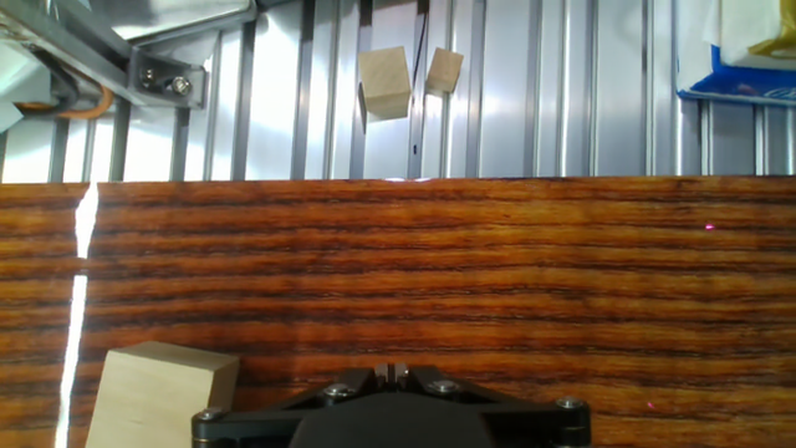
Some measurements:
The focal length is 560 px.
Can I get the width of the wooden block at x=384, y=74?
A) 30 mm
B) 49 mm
A
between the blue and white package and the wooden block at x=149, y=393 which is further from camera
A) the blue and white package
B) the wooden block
A
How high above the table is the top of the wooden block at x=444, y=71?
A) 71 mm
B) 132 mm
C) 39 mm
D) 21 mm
D
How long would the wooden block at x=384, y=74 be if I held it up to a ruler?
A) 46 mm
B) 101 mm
A
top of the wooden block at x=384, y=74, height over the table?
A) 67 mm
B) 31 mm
B
